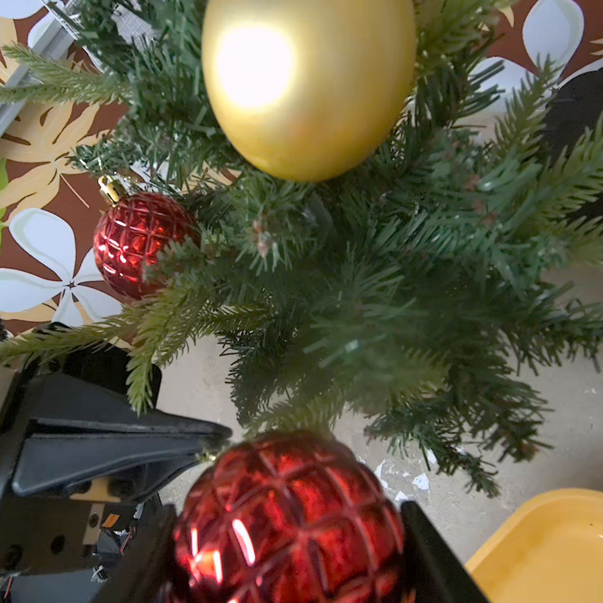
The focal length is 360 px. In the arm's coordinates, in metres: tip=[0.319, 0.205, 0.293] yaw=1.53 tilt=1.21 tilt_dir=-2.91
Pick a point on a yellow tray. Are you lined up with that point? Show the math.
Yellow tray: pixel (583, 570)
Going straight down, the gripper lands at: (285, 526)
Gap right in the image ≈ 0.061 m
Gap up in the image ≈ 0.009 m (measured parallel to the ground, though from here the point appears below the landing spot)
Image right, in the arm's axes = (cos(yaw), sin(yaw)) = (cos(1.53), sin(1.53)) = (0.041, 0.999)
Image up, in the arm's axes = (-sin(yaw), cos(yaw)) = (-0.999, 0.041)
Move = gap right · image right + gap up · image up = 0.061 · (0.041, 0.999) + 0.009 · (-0.999, 0.041) = (-0.006, 0.061) m
New position = tip + move = (0.319, 0.205) + (-0.006, 0.061) = (0.313, 0.266) m
Length of the move = √((-0.006)² + 0.061²) = 0.061 m
Lined up (within 0.02 m)? 0.061 ≥ 0.02, so no
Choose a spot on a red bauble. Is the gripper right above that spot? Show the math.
Red bauble: pixel (148, 220)
Going straight down, the gripper lands at: (285, 526)
Gap right in the image ≈ -0.055 m
Gap up in the image ≈ 0.123 m
Image right, in the arm's axes = (cos(yaw), sin(yaw)) = (cos(1.53), sin(1.53)) = (0.041, 0.999)
Image up, in the arm's axes = (-sin(yaw), cos(yaw)) = (-0.999, 0.041)
Move = gap right · image right + gap up · image up = -0.055 · (0.041, 0.999) + 0.123 · (-0.999, 0.041) = (-0.125, -0.050) m
New position = tip + move = (0.319, 0.205) + (-0.125, -0.050) = (0.194, 0.155) m
Length of the move = √((-0.125)² + (-0.050)²) = 0.135 m
Lined up (within 0.02 m)? 0.135 ≥ 0.02, so no
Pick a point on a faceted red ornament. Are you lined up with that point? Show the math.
Faceted red ornament: pixel (287, 566)
Going straight down, the gripper lands at: (285, 526)
Gap right in the image ≈ 0.018 m
Gap up in the image ≈ -0.011 m
Image right, in the arm's axes = (cos(yaw), sin(yaw)) = (cos(1.53), sin(1.53)) = (0.041, 0.999)
Image up, in the arm's axes = (-sin(yaw), cos(yaw)) = (-0.999, 0.041)
Move = gap right · image right + gap up · image up = 0.018 · (0.041, 0.999) + (-0.011) · (-0.999, 0.041) = (0.012, 0.018) m
New position = tip + move = (0.319, 0.205) + (0.012, 0.018) = (0.331, 0.223) m
Length of the move = √(0.012² + 0.018²) = 0.022 m
Lined up (within 0.02 m)? 0.022 ≥ 0.02, so no
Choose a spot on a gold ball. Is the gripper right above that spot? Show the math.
Gold ball: pixel (309, 65)
Going straight down, the gripper lands at: (285, 526)
Gap right in the image ≈ 0.047 m
Gap up in the image ≈ 0.077 m
Image right, in the arm's axes = (cos(yaw), sin(yaw)) = (cos(1.53), sin(1.53)) = (0.041, 0.999)
Image up, in the arm's axes = (-sin(yaw), cos(yaw)) = (-0.999, 0.041)
Move = gap right · image right + gap up · image up = 0.047 · (0.041, 0.999) + 0.077 · (-0.999, 0.041) = (-0.075, 0.050) m
New position = tip + move = (0.319, 0.205) + (-0.075, 0.050) = (0.244, 0.255) m
Length of the move = √((-0.075)² + 0.050²) = 0.090 m
Lined up (within 0.02 m)? 0.090 ≥ 0.02, so no
